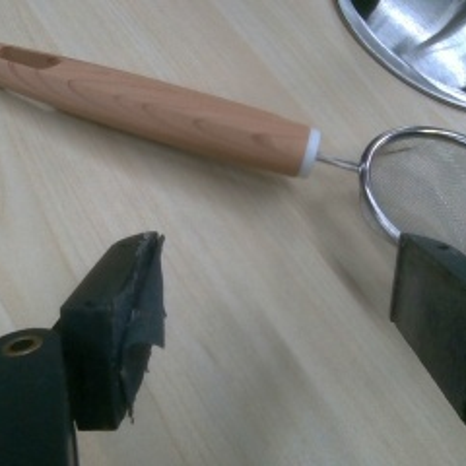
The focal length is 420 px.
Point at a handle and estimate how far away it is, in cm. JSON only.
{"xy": [212, 127], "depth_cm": 14.0}
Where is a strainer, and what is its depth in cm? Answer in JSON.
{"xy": [445, 191], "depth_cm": 17.9}
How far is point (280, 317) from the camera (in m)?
0.141
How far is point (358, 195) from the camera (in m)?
0.173
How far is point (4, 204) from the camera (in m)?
0.135
